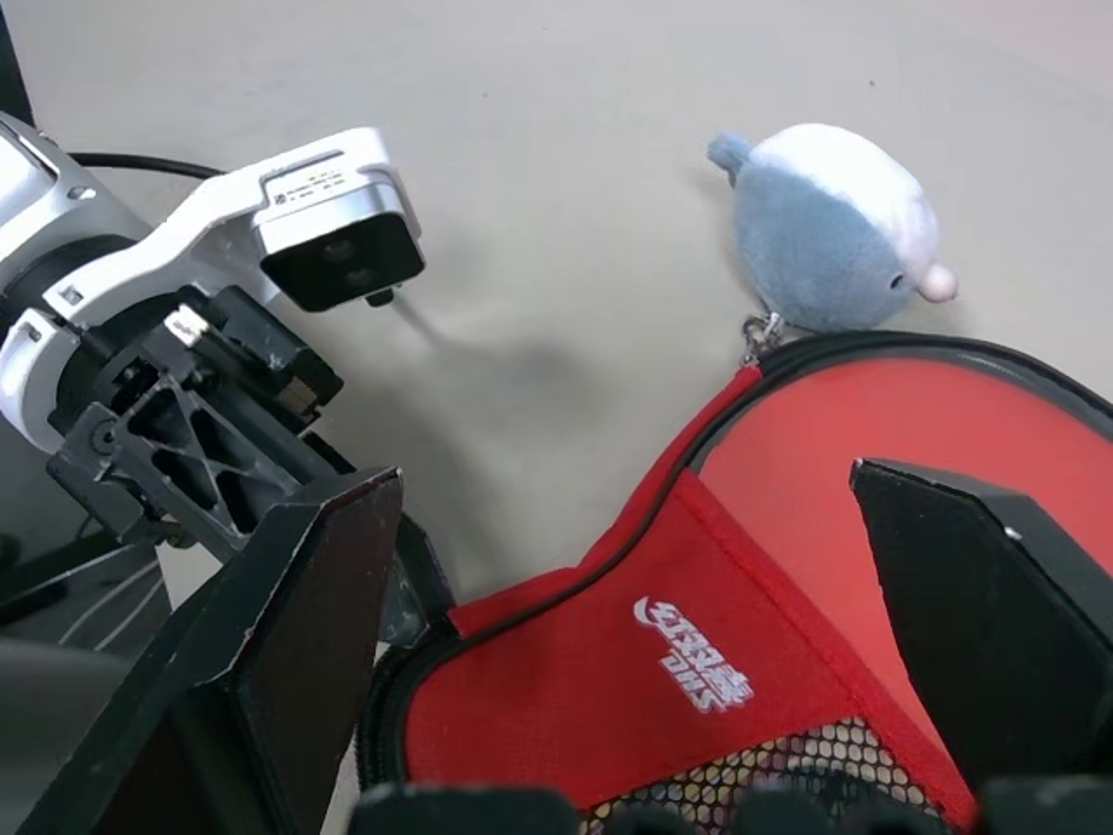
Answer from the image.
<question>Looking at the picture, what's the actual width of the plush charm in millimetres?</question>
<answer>Just about 63 mm.</answer>
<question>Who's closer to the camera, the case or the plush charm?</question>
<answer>The case, it seems.</answer>
